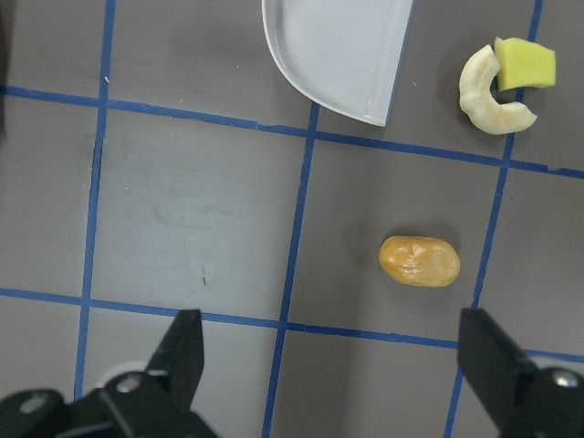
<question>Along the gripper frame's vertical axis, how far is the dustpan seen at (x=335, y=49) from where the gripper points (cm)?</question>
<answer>Shift 15.7 centimeters up.</answer>
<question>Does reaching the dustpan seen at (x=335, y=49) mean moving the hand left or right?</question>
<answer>From what I can see, right.</answer>
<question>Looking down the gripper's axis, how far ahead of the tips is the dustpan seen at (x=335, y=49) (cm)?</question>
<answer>Around 36.3 centimeters forward.</answer>
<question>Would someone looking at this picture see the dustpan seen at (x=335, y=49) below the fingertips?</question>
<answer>No.</answer>
